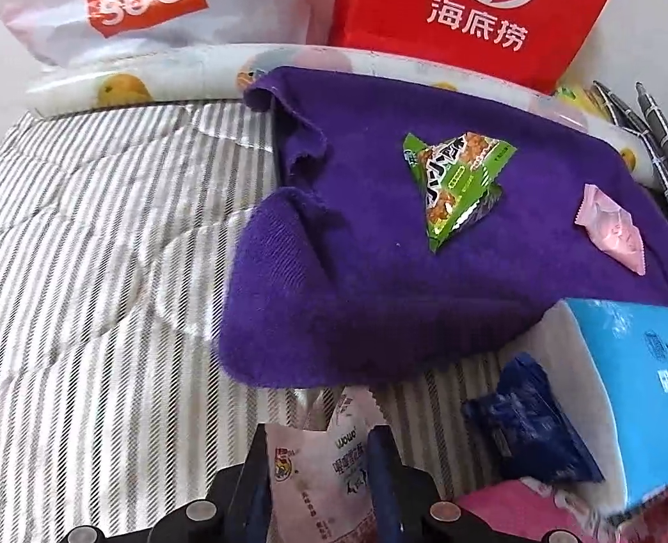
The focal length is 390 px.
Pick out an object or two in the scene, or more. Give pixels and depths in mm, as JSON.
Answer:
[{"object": "white-pink snack packet", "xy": [329, 516], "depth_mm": 103}]

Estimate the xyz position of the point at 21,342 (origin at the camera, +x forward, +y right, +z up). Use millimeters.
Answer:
(143, -149, -27)

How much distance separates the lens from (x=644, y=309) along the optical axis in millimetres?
144

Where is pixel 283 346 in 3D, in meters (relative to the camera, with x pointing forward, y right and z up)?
(0.142, -0.018, -0.027)

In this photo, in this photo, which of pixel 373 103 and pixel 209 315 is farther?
pixel 373 103

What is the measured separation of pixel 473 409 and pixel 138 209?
20.4 cm

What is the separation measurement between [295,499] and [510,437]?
0.093 meters

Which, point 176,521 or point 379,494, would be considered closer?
point 176,521

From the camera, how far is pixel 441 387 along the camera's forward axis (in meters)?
0.167

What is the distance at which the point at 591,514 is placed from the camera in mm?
99

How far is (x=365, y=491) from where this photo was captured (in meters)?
0.109

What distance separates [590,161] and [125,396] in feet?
1.374

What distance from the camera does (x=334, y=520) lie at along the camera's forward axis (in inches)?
4.03

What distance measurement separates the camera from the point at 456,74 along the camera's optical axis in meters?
0.289

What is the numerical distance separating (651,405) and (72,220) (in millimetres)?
299

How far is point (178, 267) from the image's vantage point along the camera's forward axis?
18.4 cm

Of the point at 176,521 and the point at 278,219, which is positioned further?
the point at 278,219

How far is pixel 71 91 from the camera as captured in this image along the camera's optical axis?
232 millimetres
